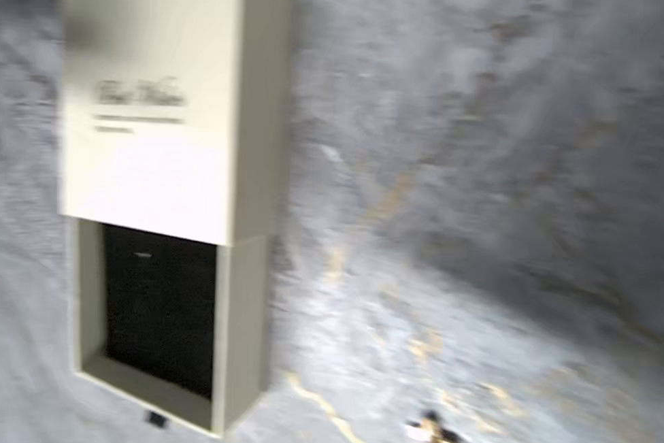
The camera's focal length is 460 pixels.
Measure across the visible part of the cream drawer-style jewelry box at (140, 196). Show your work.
True span ≈ 8.4 cm
Endpoints: (60, 196), (282, 197)
Apparent span = sqrt((282 - 60)^2 + (197 - 196)^2) = 222 px
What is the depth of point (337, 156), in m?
0.16
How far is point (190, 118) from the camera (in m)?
0.14
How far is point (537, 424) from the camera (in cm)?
13.6
